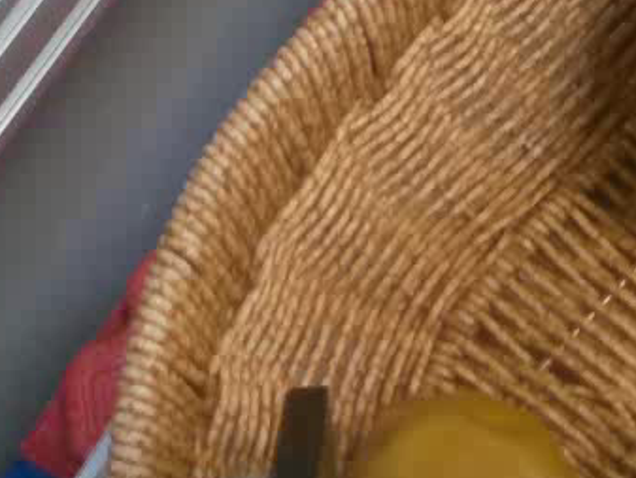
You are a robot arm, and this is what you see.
1. How long would a straight line from the wicker basket @ (331, 199) to the point at (408, 380) be in cm? No need to be exact. Spell it out.
five centimetres
2. What's the depth to the point at (489, 359) in cm? No need to be exact. Spell it out.
twenty-six centimetres
3. What's the z-distance of the wicker basket @ (331, 199) from the camera in cm? No need to be exact. Spell it out.
twenty-four centimetres
4. Range to the point at (327, 329) in cm? No need to be exact. Spell it out.
twenty-five centimetres
5. Give me the direct distance from the point at (327, 329) to the point at (606, 386). I need it in cm. No need to be exact. Spell it out.
six centimetres
6. Estimate, in the real 3D scene, the distance from the point at (489, 359) to the point at (631, 463). I need it in cm. No need to be exact. Spell it out.
four centimetres
7. If I'm looking through this camera, how far away is the point at (631, 463) in cm? No need to be exact. Spell it out.
twenty-five centimetres
8. please estimate depth for the point at (518, 38)
I need it in cm. No need to be exact. Spell it out.
twenty-six centimetres
